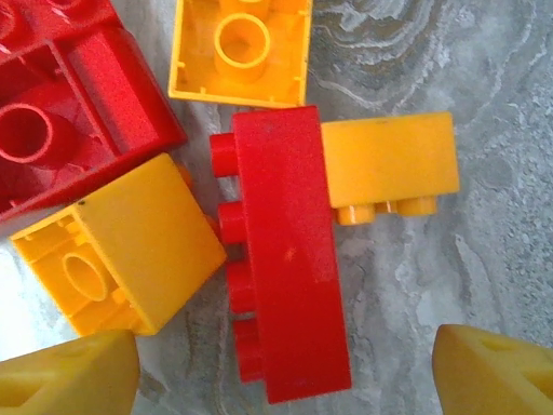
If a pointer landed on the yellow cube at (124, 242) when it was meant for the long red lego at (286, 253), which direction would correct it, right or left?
right
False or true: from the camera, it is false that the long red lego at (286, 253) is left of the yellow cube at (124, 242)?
true
